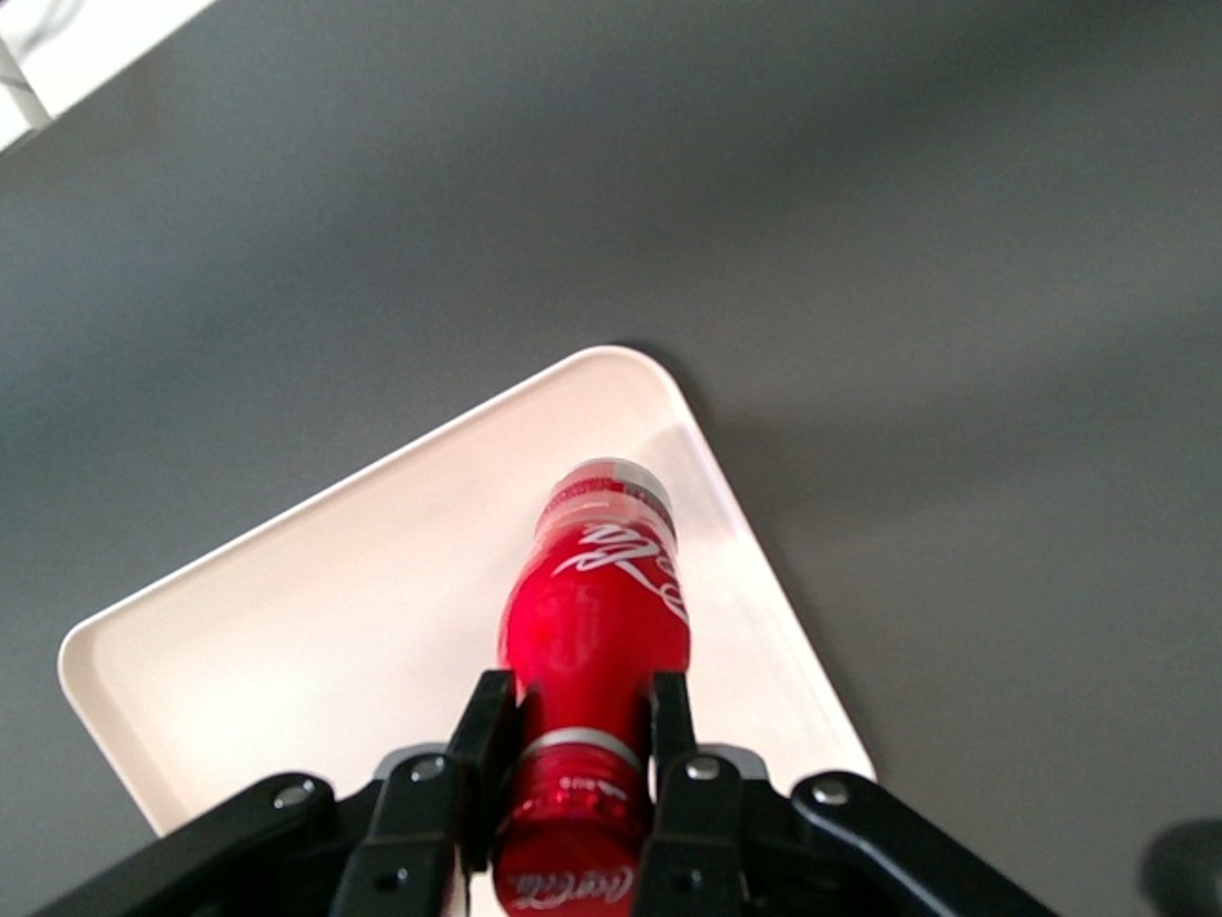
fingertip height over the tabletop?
The drop is 0.186 m.

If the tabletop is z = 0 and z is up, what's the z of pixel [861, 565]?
It's 0.000 m up.

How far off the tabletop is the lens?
The camera is at 0.325 m.

